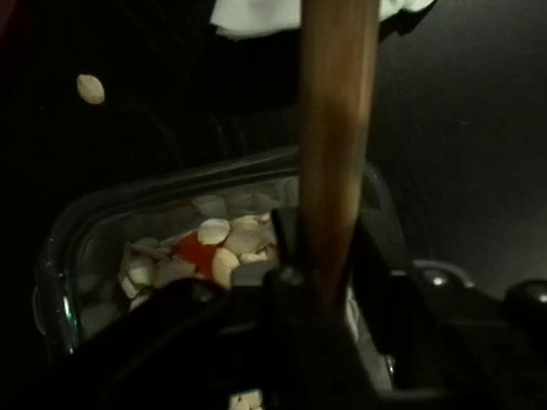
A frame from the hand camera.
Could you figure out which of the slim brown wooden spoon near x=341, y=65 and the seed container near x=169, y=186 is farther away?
The seed container

